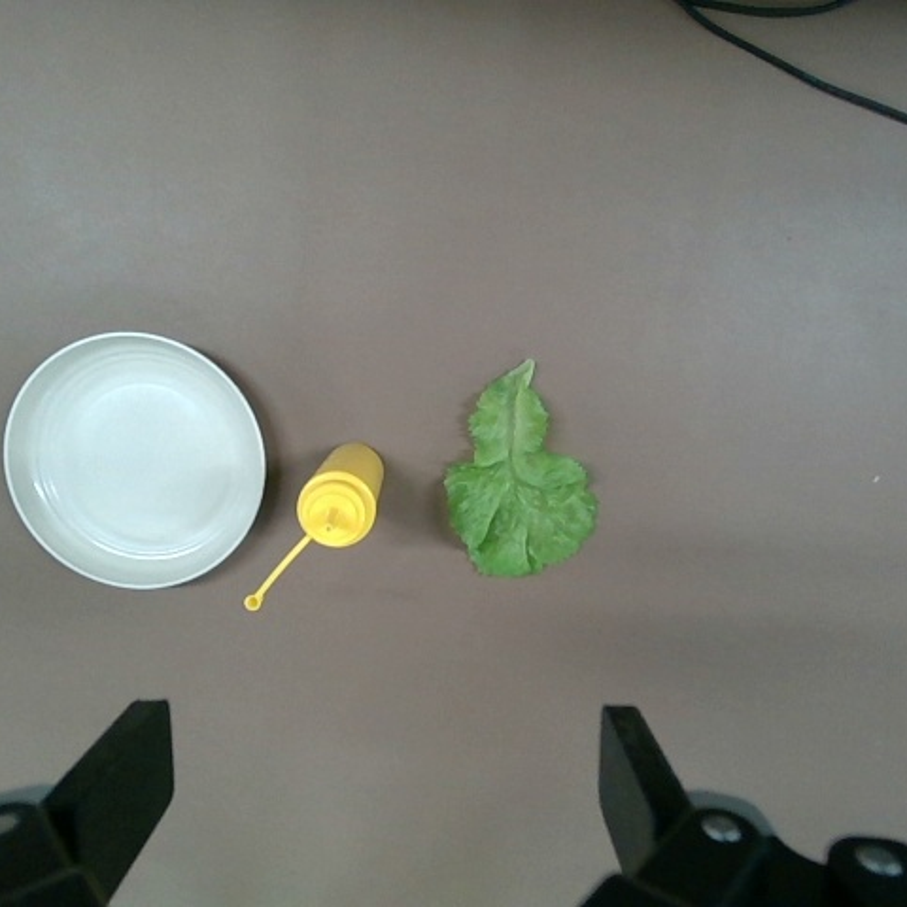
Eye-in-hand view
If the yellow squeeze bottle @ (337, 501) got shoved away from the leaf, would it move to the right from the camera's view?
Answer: No
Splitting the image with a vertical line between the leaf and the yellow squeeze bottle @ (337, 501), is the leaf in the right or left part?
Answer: Right
